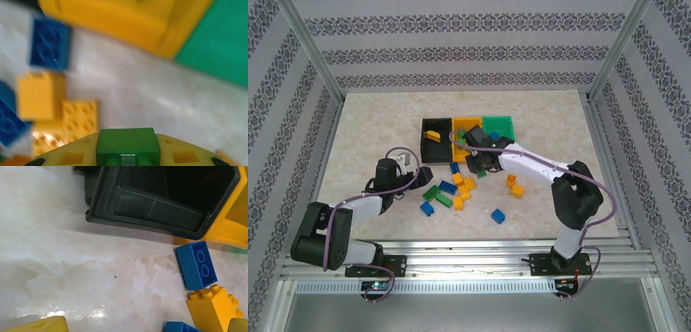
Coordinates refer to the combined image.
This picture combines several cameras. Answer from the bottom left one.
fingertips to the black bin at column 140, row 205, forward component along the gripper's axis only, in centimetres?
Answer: 6.5
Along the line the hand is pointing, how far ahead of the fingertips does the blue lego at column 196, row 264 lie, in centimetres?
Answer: 9.7
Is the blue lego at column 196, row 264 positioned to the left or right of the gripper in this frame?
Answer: right
